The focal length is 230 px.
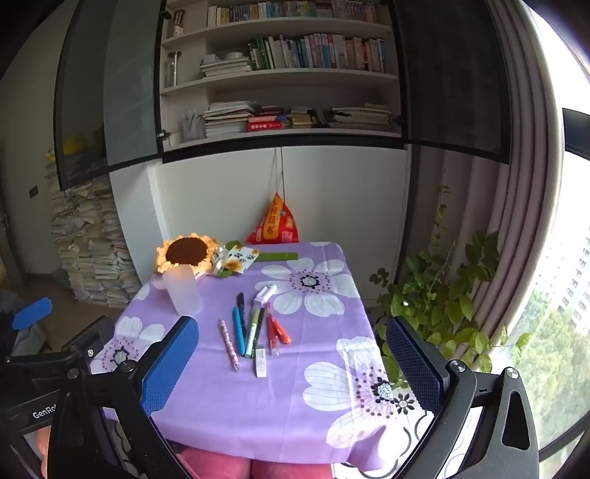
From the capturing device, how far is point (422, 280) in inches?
22.08

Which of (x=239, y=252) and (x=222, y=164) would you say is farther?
(x=222, y=164)

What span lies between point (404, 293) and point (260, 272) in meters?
0.412

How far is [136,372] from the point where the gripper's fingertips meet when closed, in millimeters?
91

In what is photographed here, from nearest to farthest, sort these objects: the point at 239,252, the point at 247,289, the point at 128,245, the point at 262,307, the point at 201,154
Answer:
the point at 262,307, the point at 247,289, the point at 239,252, the point at 201,154, the point at 128,245

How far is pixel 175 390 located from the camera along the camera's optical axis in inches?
11.39

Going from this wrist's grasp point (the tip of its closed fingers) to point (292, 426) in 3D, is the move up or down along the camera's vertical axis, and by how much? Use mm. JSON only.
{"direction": "down", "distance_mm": 207}

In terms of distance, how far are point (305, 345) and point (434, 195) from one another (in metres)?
0.770

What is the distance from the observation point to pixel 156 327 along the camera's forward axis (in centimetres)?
41.6

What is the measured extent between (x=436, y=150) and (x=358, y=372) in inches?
32.98

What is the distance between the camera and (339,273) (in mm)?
585

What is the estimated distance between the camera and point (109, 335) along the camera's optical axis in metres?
0.116

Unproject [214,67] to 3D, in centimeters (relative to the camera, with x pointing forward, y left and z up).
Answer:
(64.5, 31.4, 73.8)

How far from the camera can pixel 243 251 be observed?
64.8 centimetres

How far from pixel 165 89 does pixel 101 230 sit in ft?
2.682

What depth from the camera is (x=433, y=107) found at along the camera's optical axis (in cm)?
56.9

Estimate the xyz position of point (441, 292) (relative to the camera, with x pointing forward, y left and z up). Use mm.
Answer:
(572, -446, -123)

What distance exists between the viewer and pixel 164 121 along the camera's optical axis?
737 millimetres

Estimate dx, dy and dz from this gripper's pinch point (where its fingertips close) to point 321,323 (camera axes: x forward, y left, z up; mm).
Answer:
(305, -56, -105)

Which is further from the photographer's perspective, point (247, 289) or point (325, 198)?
point (325, 198)

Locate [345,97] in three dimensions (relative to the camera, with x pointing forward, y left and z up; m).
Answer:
(0.943, -0.268, 0.787)

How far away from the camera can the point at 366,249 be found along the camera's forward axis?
3.290ft

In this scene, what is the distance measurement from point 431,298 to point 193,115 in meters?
1.070

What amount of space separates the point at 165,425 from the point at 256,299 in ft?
1.051

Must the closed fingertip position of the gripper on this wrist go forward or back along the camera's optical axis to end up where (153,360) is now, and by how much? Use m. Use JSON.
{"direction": "back", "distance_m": 0.061}

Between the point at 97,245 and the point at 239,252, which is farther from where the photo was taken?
the point at 97,245

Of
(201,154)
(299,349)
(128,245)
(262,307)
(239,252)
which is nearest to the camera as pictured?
(299,349)
